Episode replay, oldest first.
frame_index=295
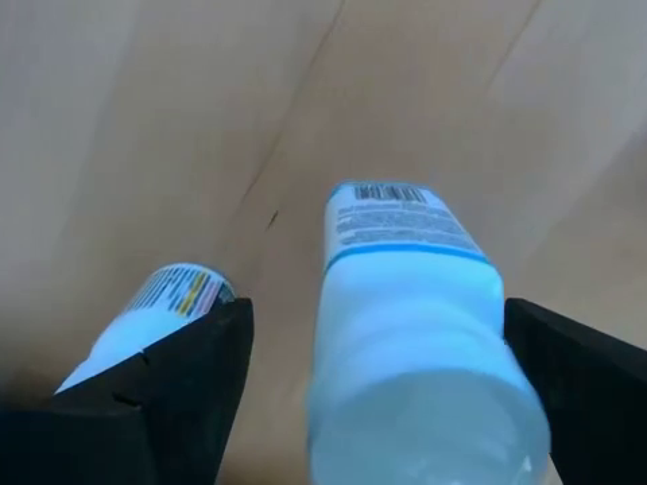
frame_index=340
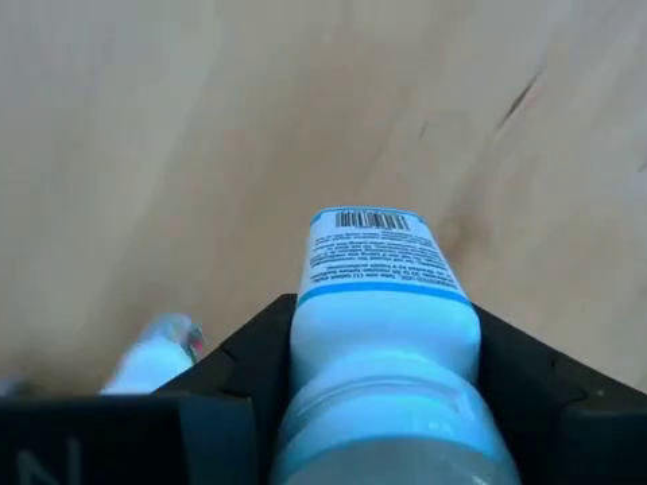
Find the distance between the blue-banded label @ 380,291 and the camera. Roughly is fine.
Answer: The depth is 89 millimeters.
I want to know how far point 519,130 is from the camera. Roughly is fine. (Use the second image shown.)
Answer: It's about 234 millimeters away.
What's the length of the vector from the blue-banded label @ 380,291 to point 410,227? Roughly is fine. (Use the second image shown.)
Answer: 40 millimeters
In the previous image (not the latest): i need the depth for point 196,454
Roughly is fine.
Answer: Estimated at 75 millimeters.
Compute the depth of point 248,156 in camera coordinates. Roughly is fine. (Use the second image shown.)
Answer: It's 223 millimeters away.
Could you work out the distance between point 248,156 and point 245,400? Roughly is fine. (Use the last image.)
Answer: 176 millimeters or so.
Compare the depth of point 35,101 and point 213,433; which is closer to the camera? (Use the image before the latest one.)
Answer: The closer one is point 213,433.
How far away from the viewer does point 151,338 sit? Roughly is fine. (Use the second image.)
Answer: Depth: 227 millimeters.
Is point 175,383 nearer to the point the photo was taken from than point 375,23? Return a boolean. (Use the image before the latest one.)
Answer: True
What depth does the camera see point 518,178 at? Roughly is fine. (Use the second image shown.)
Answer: Somewhere near 241 millimeters.
